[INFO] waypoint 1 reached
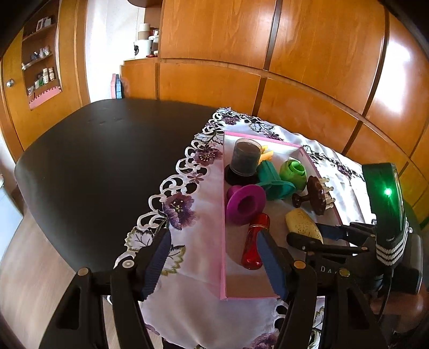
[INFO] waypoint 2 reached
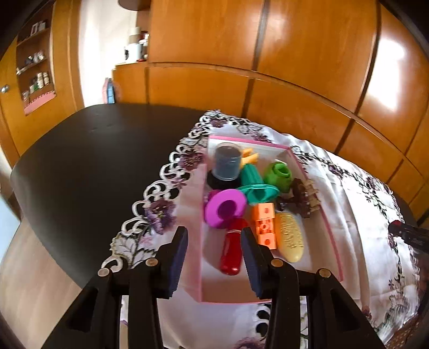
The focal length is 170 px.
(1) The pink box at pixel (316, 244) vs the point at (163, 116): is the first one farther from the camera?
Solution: no
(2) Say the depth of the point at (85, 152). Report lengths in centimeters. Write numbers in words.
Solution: thirty-two centimetres
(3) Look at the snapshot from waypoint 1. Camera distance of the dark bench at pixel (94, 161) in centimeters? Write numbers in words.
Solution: twenty-eight centimetres
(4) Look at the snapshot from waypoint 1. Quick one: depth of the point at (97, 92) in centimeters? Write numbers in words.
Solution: one hundred eighteen centimetres
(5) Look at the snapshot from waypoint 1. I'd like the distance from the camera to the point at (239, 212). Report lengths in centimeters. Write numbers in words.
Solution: twenty-one centimetres
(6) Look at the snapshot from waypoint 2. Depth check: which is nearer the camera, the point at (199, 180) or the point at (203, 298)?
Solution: the point at (203, 298)
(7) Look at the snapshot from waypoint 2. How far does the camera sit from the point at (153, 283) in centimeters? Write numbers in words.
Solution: six centimetres
